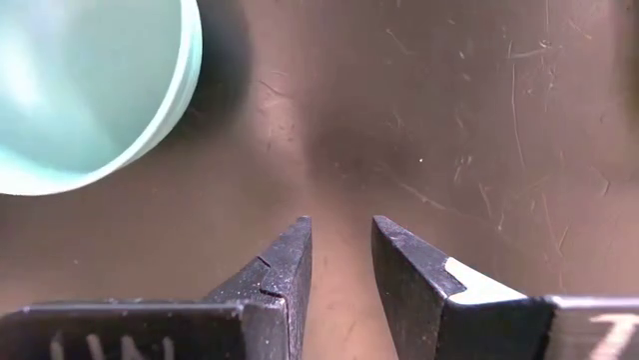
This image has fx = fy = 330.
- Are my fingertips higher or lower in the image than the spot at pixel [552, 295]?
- Higher
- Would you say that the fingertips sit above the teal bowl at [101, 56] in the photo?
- No
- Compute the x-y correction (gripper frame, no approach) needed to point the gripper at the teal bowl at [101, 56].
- 5.7 inches left and 2.3 inches up
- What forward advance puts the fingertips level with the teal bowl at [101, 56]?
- Around 4.7 inches
